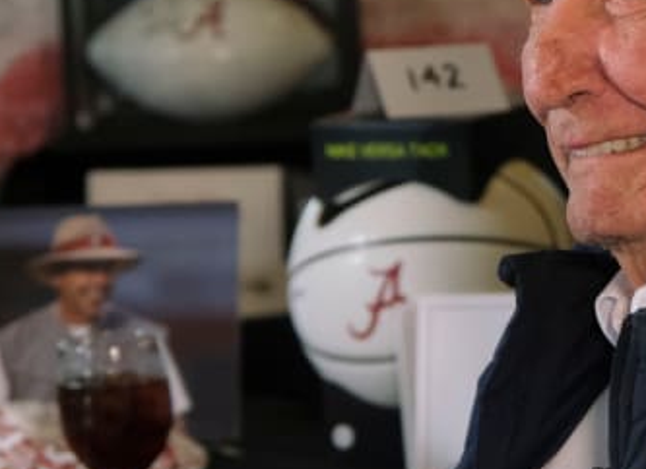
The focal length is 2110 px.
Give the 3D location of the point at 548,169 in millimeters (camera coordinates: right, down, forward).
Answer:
(266, -77, 2486)

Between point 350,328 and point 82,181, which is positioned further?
point 82,181

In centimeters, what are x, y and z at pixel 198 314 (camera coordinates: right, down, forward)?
(-13, 8, 218)

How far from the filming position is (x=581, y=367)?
152 cm

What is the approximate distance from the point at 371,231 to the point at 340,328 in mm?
96

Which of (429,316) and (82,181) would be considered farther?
(82,181)

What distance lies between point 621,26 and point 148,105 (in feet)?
4.87

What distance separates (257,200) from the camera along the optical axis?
254 centimetres

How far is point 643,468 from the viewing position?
124 centimetres

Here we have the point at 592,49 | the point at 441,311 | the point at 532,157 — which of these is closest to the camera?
the point at 592,49

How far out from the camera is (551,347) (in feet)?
4.93

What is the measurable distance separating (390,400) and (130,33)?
847 mm

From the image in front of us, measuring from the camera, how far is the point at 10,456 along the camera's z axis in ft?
6.32

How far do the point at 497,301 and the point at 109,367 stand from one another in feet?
1.14

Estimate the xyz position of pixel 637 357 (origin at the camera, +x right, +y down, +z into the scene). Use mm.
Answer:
(200, 79, 1343)

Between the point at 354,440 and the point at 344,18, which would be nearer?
the point at 354,440

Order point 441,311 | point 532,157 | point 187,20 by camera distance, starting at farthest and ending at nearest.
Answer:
point 187,20
point 532,157
point 441,311

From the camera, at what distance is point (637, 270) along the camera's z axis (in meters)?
1.36

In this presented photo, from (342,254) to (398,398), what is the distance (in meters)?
0.15

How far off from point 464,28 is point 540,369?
142 cm

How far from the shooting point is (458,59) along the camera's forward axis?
2.21 metres

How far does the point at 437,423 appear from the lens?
188 centimetres

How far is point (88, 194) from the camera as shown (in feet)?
8.33
